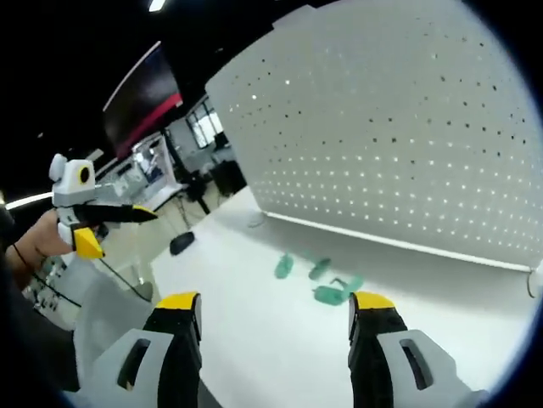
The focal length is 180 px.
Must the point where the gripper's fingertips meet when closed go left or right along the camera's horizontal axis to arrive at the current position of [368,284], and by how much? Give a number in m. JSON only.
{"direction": "right", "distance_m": 0.126}

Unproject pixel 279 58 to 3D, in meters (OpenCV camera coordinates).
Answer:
(0.007, -0.219, 0.190)

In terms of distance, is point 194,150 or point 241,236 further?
point 194,150

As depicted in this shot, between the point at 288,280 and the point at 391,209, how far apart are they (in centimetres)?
20.2

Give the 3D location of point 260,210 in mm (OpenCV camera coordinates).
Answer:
(-41, 0, 522)

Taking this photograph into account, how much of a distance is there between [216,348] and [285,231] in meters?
0.278

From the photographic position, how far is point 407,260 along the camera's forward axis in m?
0.221

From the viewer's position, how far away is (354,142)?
0.213 meters

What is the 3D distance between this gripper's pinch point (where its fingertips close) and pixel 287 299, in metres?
0.152

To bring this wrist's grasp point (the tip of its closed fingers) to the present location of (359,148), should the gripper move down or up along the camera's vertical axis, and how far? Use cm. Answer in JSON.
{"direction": "up", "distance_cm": 13.9}

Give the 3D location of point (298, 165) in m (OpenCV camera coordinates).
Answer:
(0.041, -0.079, 0.307)

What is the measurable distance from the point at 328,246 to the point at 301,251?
0.052m

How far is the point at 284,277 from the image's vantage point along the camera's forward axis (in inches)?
11.56

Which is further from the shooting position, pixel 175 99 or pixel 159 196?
pixel 159 196

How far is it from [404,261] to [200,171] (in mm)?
5036

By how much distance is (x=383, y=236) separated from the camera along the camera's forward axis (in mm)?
267

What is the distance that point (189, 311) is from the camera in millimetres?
81

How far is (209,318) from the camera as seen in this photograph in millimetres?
261

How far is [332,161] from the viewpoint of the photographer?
25.6 cm

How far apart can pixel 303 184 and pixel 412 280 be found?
25.2 cm

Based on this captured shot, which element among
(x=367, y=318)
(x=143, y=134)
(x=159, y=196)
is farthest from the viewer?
(x=159, y=196)

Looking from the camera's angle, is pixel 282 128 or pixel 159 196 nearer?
pixel 282 128

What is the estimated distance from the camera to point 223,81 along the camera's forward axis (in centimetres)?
28.0

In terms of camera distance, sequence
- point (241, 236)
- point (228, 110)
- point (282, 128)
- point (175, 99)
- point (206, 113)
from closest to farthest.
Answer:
point (282, 128), point (228, 110), point (241, 236), point (175, 99), point (206, 113)

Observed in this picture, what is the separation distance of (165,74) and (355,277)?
2.743 feet

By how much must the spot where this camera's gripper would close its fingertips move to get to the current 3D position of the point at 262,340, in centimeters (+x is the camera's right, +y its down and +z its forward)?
(-2.9, 12.7, 7.8)

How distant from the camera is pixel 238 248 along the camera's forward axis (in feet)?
1.330
